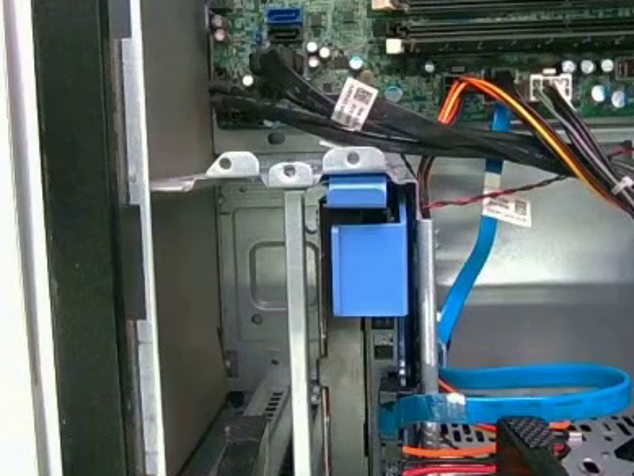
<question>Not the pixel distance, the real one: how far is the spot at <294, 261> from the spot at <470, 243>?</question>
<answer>Estimated: 17.2 centimeters.</answer>
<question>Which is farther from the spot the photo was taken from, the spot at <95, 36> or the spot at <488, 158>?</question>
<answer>It's the spot at <488, 158>.</answer>
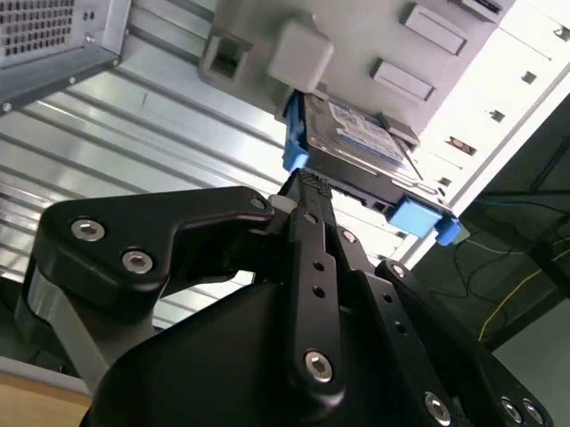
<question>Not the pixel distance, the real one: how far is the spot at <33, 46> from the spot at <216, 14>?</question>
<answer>Estimated: 14.2 centimeters.</answer>
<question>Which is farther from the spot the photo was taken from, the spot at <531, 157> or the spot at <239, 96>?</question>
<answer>It's the spot at <531, 157>.</answer>
